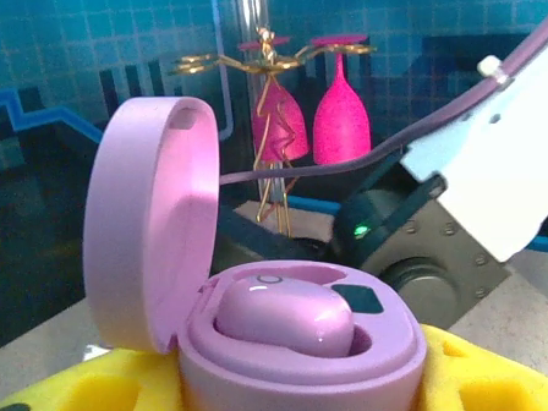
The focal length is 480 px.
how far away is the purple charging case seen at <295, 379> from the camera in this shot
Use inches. Depth: 2.3 inches.
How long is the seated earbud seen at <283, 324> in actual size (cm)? close to 2.0 centimetres
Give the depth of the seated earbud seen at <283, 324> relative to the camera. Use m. 0.066 metres from the camera.
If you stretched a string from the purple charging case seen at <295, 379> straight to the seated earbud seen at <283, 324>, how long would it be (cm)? Close to 0.9 centimetres.
